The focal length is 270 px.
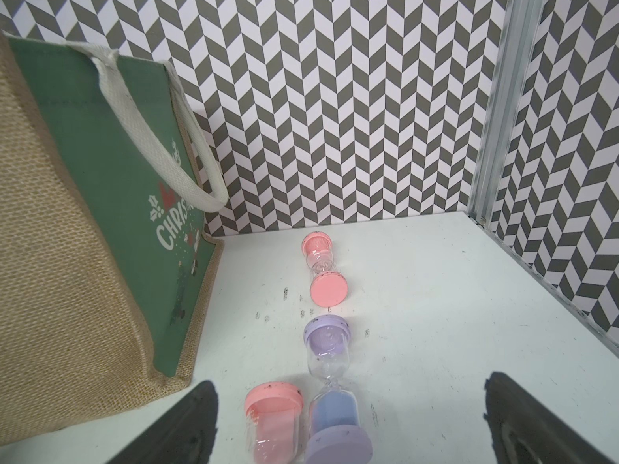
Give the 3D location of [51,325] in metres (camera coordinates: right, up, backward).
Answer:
(-0.158, -0.054, -0.170)

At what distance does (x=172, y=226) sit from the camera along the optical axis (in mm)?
253

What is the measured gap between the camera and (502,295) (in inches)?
11.87

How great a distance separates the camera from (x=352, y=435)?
15.6 cm

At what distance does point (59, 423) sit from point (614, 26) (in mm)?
589

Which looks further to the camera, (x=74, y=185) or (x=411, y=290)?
(x=411, y=290)

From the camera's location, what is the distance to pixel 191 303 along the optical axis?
11.80 inches

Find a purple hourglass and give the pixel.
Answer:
[332,388]

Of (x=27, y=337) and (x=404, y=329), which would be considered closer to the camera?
(x=27, y=337)

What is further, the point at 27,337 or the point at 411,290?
the point at 411,290

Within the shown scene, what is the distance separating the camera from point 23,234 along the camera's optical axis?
0.489 ft

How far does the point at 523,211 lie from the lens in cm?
39.6

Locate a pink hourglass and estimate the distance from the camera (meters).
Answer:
[272, 425], 0.188 meters

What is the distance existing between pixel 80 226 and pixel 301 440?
0.19 metres

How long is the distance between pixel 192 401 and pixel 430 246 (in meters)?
0.40

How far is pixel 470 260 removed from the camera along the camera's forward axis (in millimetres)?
366

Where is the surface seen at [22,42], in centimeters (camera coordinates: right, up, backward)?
(-13.4, 8.3, -13.3)

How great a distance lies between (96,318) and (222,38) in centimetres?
33.5

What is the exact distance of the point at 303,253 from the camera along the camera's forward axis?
0.39 meters
